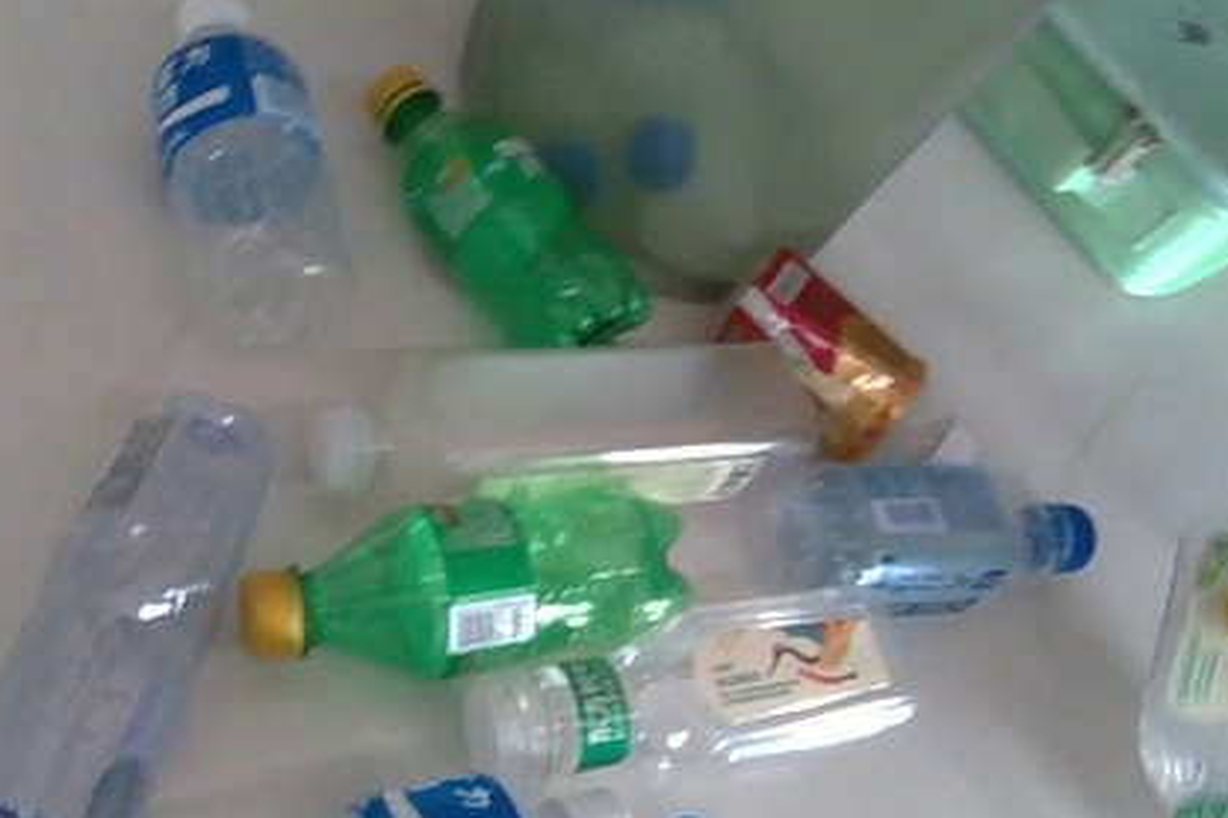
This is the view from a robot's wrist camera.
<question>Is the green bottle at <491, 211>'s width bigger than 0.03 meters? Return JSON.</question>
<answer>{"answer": true}</answer>
